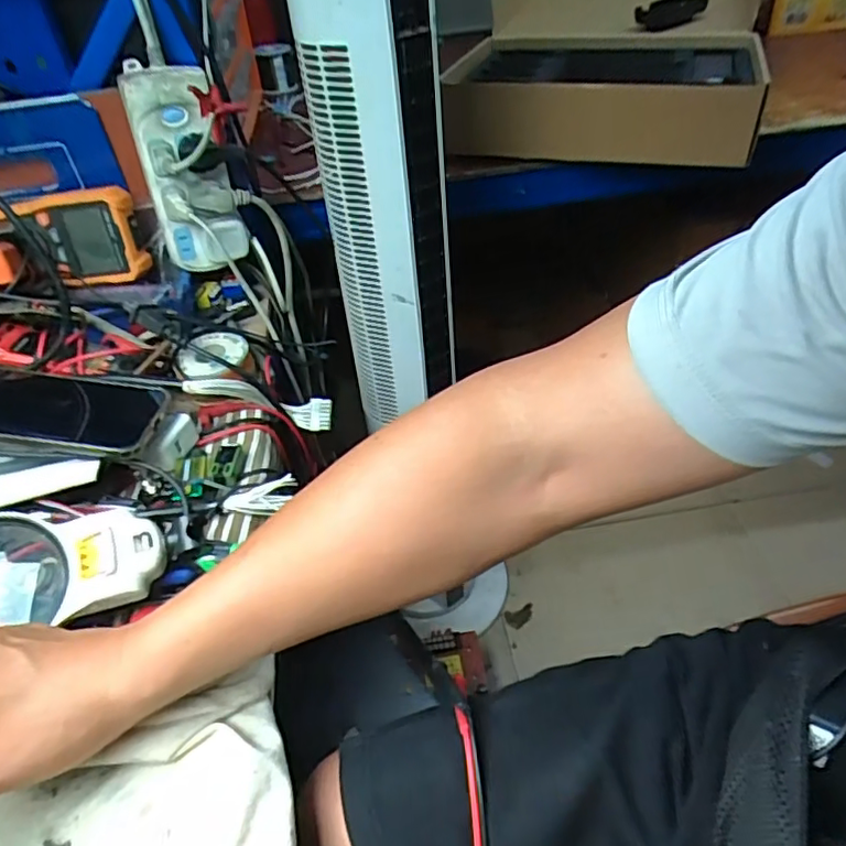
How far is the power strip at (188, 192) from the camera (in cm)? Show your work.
Opposite edges: (158, 66), (213, 271)
Real size ≈ 19.1 cm
Apparent size = √((213 - 158)² + (271 - 66)²) = 212 px
Focal length ≈ 640 px
Distance = focal length × real size / apparent size = 640 × 19.1 / 212 = 57.7 cm
